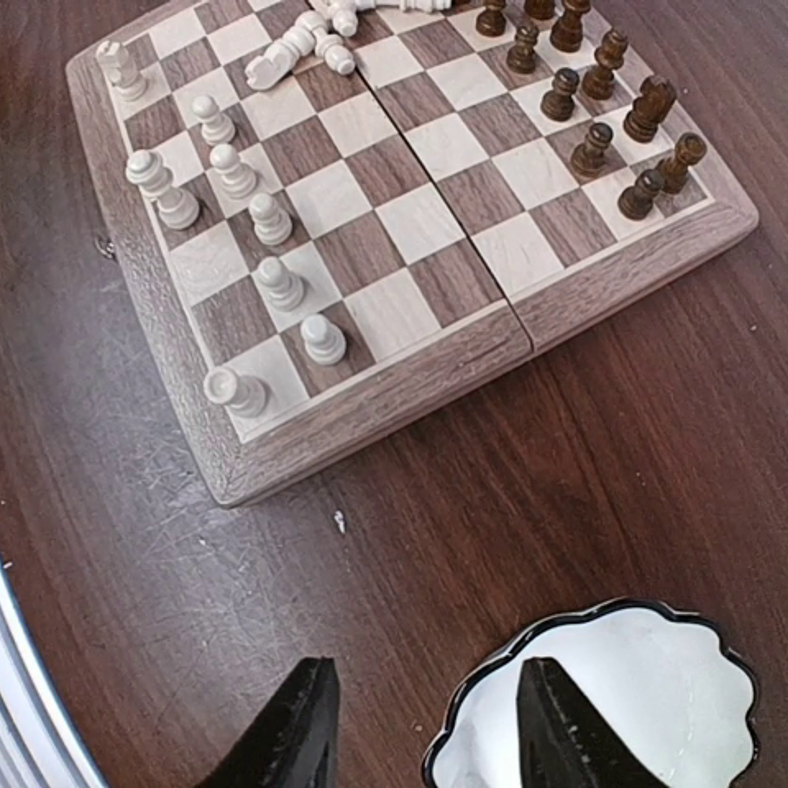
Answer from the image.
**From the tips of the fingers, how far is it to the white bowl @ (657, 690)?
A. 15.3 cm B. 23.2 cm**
A. 15.3 cm

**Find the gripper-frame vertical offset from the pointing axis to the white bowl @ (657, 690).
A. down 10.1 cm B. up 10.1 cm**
A. down 10.1 cm

